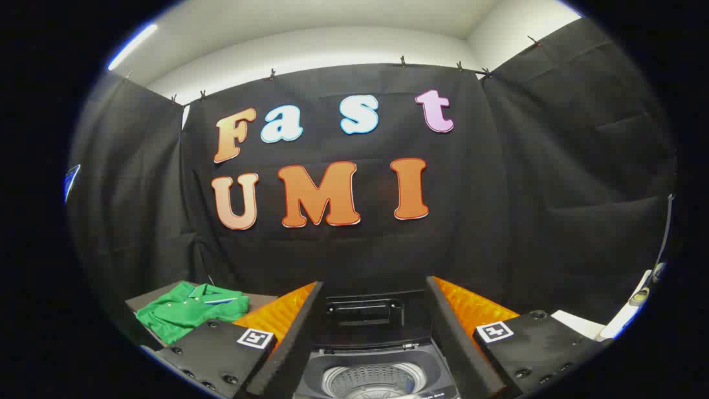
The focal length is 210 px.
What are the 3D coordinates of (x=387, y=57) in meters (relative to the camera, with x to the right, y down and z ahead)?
(0.188, -1.053, 1.024)

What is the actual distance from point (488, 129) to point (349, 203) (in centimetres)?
89.1

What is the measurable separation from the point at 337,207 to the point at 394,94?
736 mm

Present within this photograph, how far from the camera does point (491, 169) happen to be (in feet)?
2.989

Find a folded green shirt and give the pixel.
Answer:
(190, 309)

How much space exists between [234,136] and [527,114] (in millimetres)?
1659

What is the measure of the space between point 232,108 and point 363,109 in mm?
814

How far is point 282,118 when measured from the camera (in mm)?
979

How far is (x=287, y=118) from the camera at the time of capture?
977 mm

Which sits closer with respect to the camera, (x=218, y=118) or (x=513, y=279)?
(x=513, y=279)

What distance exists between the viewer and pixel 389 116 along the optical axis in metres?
0.950

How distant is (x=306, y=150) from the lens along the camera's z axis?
96.6cm

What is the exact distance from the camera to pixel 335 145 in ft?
3.143

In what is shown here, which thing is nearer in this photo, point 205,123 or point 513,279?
point 513,279

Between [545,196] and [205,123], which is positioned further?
[205,123]

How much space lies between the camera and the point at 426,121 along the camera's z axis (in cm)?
94.4

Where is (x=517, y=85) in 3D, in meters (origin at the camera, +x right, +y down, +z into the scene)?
(0.931, -0.765, 0.733)

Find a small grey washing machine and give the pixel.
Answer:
(373, 396)

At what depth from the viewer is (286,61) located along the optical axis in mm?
1029
